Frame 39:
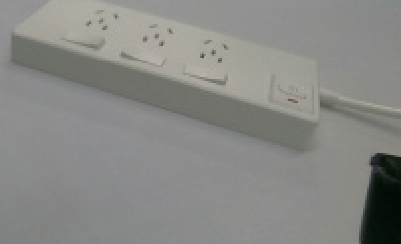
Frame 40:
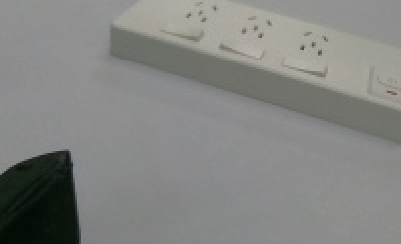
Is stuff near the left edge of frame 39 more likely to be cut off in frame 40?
No
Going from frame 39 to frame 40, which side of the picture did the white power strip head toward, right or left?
Right
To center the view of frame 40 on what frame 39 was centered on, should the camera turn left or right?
Right
